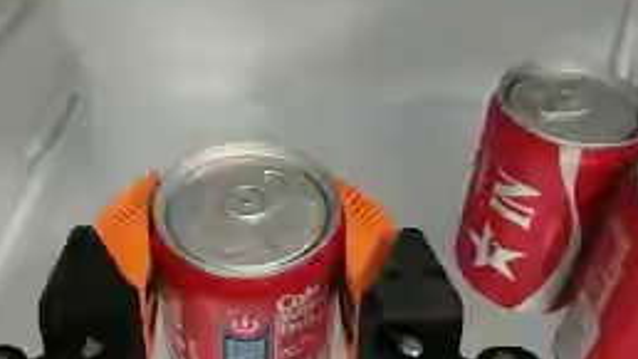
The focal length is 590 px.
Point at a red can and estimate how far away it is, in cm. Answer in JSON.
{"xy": [562, 129], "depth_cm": 21.3}
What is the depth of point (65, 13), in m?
0.400
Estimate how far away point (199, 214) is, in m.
0.171
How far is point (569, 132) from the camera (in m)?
0.211
